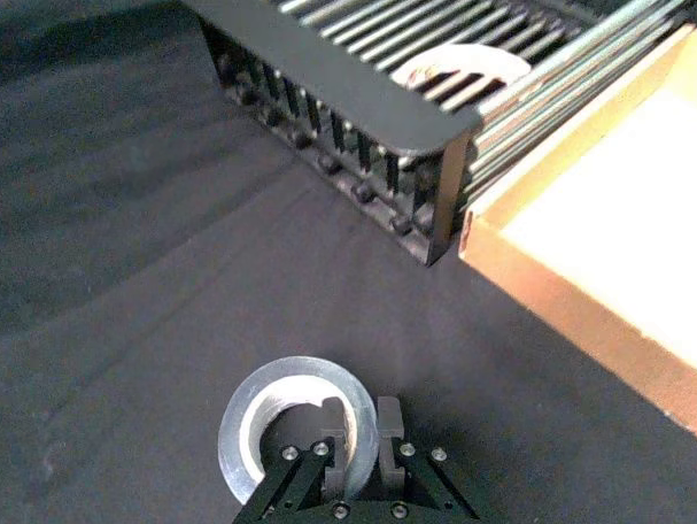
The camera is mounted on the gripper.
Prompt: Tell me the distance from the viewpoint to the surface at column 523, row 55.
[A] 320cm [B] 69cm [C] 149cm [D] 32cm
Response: [D]

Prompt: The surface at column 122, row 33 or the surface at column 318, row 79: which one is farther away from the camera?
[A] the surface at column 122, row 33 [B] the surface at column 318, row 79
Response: [A]

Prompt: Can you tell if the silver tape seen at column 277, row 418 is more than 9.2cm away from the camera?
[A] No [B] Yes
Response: [B]

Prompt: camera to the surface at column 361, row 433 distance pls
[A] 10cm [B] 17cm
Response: [B]

